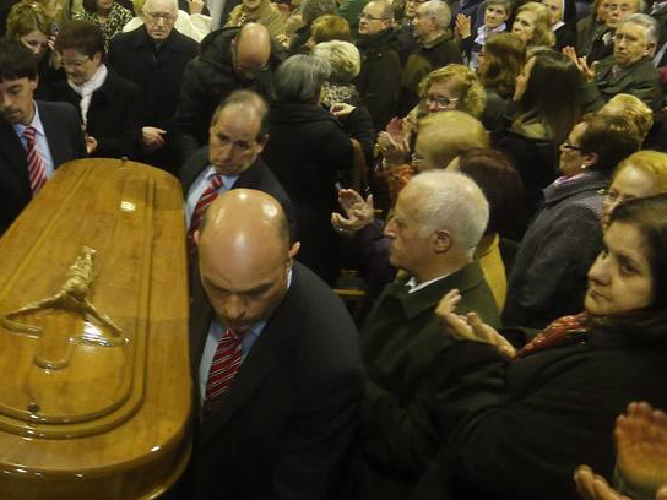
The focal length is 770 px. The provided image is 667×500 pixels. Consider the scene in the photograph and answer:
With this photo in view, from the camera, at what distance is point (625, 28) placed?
17.2 feet

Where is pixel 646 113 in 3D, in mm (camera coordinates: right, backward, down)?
(1215, -3542, -543)

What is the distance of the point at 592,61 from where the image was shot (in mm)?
7532

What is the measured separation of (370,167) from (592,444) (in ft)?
11.0

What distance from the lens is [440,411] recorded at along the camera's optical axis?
2.15 meters

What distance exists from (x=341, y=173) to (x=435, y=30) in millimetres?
2195

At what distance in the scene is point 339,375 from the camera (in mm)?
1896

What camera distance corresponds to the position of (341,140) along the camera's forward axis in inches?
156

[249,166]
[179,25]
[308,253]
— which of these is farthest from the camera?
[179,25]

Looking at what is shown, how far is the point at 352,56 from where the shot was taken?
4.84 meters

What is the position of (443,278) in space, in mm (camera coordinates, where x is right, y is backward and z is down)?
(299, -2392, 89)

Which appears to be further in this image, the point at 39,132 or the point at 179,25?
the point at 179,25

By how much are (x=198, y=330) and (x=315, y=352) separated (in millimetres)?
468

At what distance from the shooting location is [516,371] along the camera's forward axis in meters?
2.00

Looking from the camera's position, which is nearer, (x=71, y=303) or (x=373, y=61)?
(x=71, y=303)

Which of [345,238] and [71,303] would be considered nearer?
[71,303]

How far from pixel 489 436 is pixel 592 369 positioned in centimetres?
27

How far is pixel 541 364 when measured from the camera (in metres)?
1.93

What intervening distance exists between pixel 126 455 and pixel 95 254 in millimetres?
988

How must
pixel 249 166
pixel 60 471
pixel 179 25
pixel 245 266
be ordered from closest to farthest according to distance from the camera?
pixel 60 471 < pixel 245 266 < pixel 249 166 < pixel 179 25

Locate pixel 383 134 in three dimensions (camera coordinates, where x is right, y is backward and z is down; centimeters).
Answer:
(24, -455, -64)

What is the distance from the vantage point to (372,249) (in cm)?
360

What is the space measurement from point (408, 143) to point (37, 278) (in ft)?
8.42
